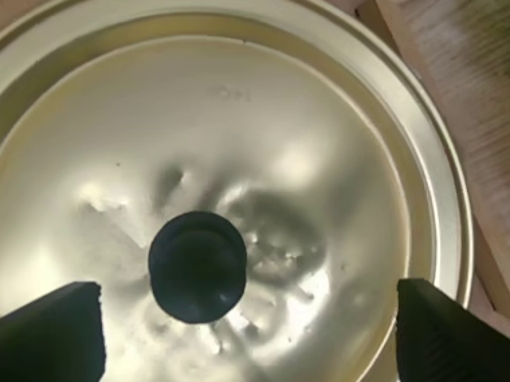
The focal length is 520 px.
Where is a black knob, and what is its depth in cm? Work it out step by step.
Pixel: (197, 266)
Edges: (197, 211), (197, 323)
Span in the image = 323 − 211 = 112 px
True span ≈ 3.1 cm
Distance = focal length × true span / span in the image = 520 × 3.1 / 112 = 14.4 cm
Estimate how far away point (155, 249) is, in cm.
14.1
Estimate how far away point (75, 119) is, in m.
0.15
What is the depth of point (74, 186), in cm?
15.3
